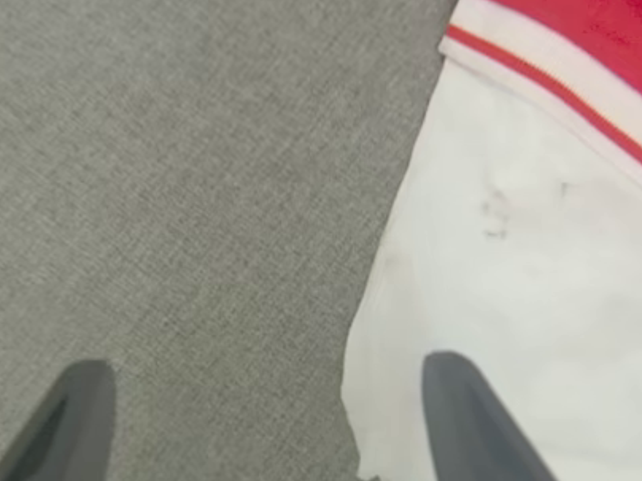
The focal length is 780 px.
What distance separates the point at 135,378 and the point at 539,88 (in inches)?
5.38

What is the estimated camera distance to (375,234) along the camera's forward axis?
219mm

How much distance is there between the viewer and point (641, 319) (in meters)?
0.21

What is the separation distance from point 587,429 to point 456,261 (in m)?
0.06

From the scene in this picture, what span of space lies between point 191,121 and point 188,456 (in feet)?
0.32

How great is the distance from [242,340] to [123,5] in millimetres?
118

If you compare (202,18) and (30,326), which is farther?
(202,18)

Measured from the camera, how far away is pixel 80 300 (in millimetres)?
220

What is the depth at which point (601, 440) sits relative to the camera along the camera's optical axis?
197 millimetres

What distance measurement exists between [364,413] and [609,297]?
0.07 m

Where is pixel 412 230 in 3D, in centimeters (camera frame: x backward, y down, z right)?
(-21.6, -0.2, 2.5)

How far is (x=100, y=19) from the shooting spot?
9.95 inches

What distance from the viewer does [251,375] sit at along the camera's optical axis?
209 millimetres

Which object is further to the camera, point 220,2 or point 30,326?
point 220,2

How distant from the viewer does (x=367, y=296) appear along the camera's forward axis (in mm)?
211

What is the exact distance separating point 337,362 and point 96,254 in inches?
3.03

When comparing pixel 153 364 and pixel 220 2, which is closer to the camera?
pixel 153 364

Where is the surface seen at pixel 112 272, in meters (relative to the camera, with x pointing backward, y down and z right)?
(-0.222, 0.009, -0.060)

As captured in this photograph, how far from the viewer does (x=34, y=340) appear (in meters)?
0.22

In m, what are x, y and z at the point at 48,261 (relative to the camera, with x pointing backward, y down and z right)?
(-0.225, 0.006, -0.080)

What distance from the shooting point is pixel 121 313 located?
8.56 inches
